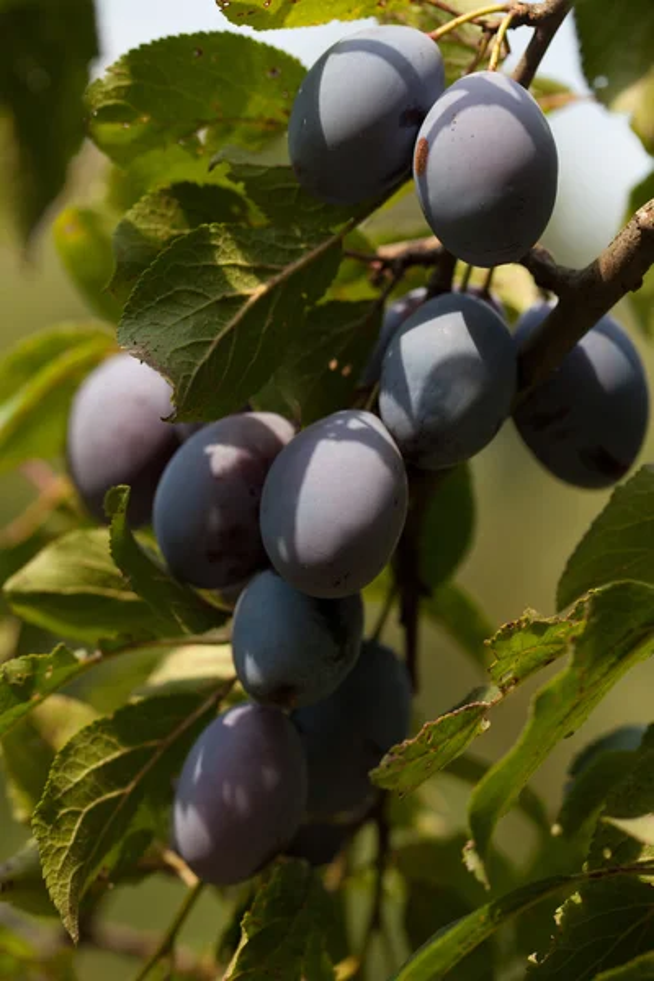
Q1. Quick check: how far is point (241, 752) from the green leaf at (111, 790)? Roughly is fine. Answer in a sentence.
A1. Measured in 3D, the distance from point (241, 752) to the green leaf at (111, 790) is 3 centimetres.

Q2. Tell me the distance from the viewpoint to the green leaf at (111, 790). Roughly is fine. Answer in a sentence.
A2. From the lens, the green leaf at (111, 790) is about 44 centimetres away.

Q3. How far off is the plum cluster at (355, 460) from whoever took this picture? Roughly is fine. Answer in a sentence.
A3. The camera is separated from the plum cluster at (355, 460) by 39 centimetres.

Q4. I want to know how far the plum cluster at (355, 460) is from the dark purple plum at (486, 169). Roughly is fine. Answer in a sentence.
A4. A straight line from the plum cluster at (355, 460) to the dark purple plum at (486, 169) would be 7 centimetres long.

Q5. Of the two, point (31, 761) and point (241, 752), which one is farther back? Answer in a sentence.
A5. Checking point (31, 761) against point (241, 752), the farther from the camera turns out to be point (31, 761).

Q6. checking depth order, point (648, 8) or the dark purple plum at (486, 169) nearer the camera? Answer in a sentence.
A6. Of point (648, 8) and the dark purple plum at (486, 169), the camera is closer to the dark purple plum at (486, 169).

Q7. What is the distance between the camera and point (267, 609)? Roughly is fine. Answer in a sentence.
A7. The estimated depth of point (267, 609) from the camera is 41 centimetres.

